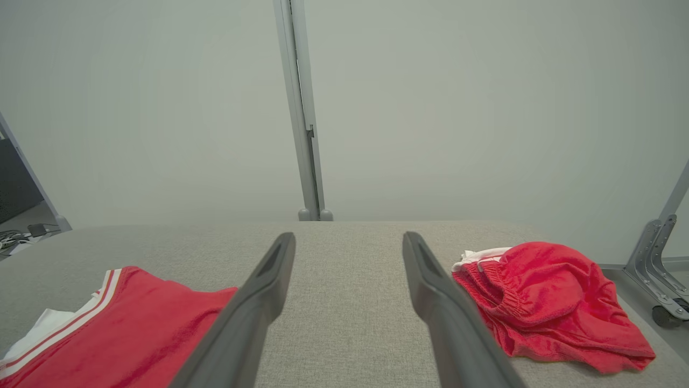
Measured from the camera, the closer of the crumpled garment at column 553, row 302 and the spot at pixel column 372, row 89 is the crumpled garment at column 553, row 302.
In this photo, of the spot at pixel column 385, row 180 and the spot at pixel column 292, row 312, the more distant one is the spot at pixel column 385, row 180.
Of the spot at pixel column 173, row 83 and the spot at pixel column 268, row 14, the one in front from the camera's view is the spot at pixel column 268, row 14.
The segment joining the crumpled garment at column 553, row 302 and the spot at pixel column 406, row 102 has a length of 57 centimetres.
